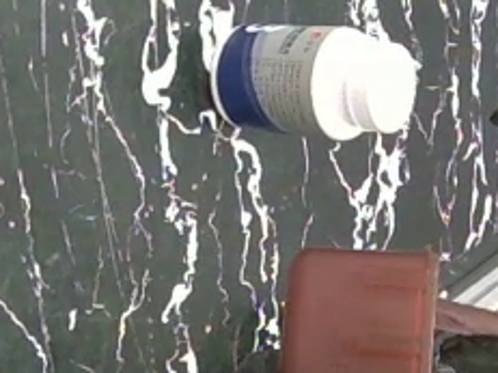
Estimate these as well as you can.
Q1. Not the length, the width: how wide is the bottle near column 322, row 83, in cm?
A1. About 4.7 cm.

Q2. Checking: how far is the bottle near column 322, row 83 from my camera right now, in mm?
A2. About 365 mm.

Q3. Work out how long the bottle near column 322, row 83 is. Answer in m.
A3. About 0.095 m.

